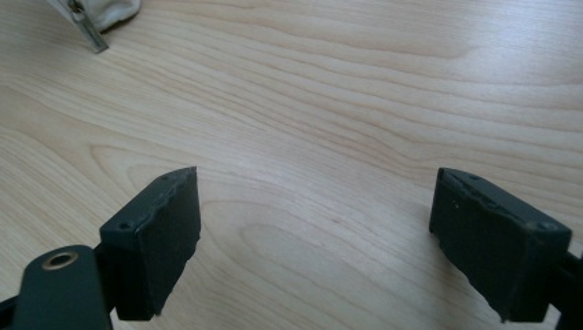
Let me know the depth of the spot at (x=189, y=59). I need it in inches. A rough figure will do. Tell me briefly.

It's roughly 7 in from the lens.

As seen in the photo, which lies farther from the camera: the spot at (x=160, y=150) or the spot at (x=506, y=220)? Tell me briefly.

It's the spot at (x=160, y=150).

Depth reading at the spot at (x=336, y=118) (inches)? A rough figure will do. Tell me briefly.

5 in.

